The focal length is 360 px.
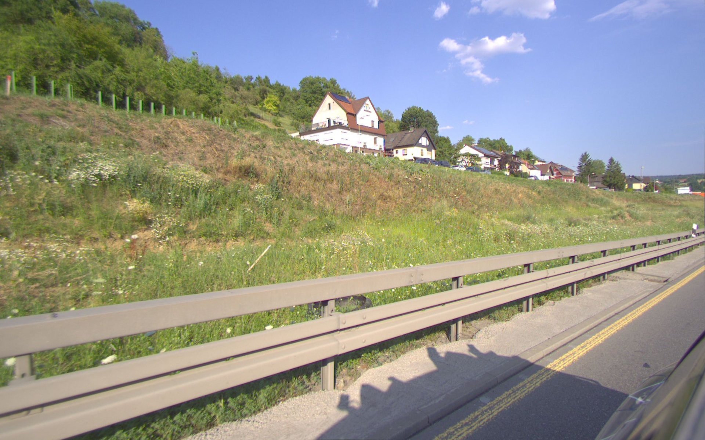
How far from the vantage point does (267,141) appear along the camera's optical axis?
19496 mm

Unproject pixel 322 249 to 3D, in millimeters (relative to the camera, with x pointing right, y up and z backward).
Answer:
(-676, -882, -9965)

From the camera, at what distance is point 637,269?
9993 mm

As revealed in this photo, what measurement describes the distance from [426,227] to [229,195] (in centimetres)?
858

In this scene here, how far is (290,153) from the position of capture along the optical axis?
64.9 ft

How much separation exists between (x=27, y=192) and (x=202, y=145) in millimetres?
7444

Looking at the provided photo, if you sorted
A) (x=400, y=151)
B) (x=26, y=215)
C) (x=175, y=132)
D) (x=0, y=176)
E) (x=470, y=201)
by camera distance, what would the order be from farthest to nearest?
(x=400, y=151) → (x=470, y=201) → (x=175, y=132) → (x=0, y=176) → (x=26, y=215)

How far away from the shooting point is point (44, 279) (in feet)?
16.8

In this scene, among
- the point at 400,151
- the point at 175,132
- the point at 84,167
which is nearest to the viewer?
the point at 84,167

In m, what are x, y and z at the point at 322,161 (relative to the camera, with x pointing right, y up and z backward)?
(-1.44, 3.01, -21.05)

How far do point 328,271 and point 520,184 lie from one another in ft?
173

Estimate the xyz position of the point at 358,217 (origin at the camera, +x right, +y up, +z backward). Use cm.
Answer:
(50, -8, -1687)

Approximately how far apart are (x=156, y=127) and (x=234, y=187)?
15.5 feet

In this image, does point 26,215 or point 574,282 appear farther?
point 26,215

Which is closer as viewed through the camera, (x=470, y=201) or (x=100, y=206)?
(x=100, y=206)

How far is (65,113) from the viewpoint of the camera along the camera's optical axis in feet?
42.8

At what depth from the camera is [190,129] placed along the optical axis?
52.5 ft

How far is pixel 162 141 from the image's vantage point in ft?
47.3

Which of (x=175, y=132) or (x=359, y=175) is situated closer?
(x=175, y=132)

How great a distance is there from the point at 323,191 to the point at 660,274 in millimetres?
12603

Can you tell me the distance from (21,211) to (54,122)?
6.02 metres

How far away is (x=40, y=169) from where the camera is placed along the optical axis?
27.2 ft

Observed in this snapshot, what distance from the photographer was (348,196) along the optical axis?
18295 millimetres
